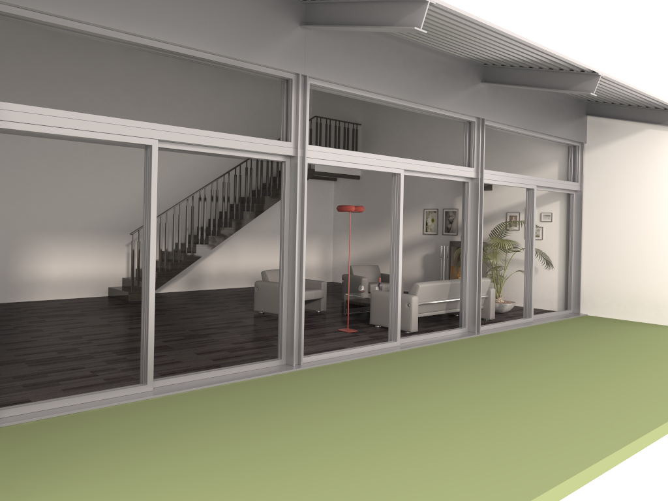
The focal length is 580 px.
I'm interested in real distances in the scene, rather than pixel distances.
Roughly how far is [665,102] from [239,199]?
799cm

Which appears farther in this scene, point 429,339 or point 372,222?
point 372,222

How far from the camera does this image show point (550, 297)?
10.8 m

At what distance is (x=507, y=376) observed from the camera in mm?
5884

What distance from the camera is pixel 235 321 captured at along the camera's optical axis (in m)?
8.82

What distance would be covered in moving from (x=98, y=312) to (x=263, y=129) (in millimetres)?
7236

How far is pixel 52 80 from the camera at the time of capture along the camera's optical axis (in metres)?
11.7

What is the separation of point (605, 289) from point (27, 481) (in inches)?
370

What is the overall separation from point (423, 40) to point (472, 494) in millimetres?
5377

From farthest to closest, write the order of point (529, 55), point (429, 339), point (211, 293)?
point (211, 293)
point (429, 339)
point (529, 55)

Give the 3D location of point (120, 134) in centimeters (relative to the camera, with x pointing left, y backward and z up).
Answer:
(178, -483, 78)

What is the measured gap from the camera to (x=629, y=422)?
4.55 m

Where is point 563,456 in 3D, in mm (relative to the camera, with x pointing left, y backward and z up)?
(-1528, -3840, -1516)

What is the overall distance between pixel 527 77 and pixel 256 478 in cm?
632

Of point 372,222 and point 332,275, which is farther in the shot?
point 332,275

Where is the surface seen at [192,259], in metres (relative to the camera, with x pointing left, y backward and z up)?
(2.85, -11.62, -0.64)

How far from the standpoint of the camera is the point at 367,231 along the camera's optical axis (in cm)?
1448

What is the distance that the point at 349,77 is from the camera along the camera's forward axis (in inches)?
255

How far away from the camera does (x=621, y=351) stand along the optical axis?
722 centimetres

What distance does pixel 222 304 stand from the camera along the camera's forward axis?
1061 cm

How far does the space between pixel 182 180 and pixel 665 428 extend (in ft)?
33.6

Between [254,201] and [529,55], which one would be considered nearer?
[529,55]

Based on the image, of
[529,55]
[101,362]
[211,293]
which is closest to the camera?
[101,362]
